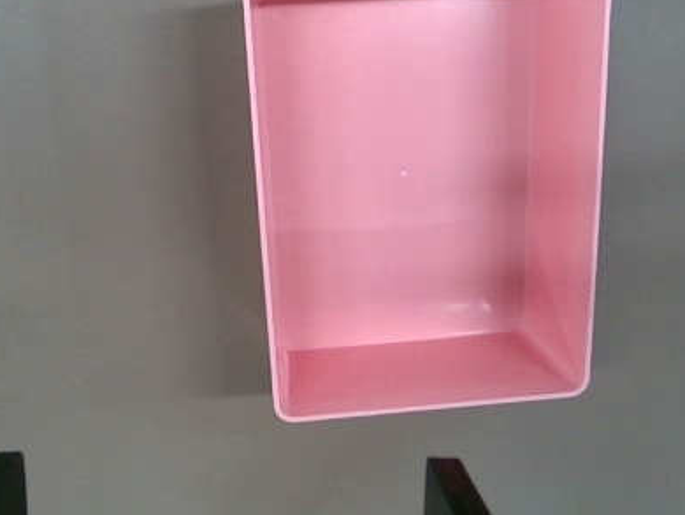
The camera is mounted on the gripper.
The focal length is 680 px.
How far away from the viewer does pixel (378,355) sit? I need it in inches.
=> 23.5 inches
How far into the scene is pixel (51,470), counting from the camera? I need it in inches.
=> 24.0 inches
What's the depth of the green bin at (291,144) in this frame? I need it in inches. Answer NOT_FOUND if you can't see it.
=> NOT_FOUND
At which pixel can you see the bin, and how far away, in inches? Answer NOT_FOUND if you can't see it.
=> (569,174), 20.6 inches
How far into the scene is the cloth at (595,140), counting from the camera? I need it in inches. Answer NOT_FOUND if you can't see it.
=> NOT_FOUND
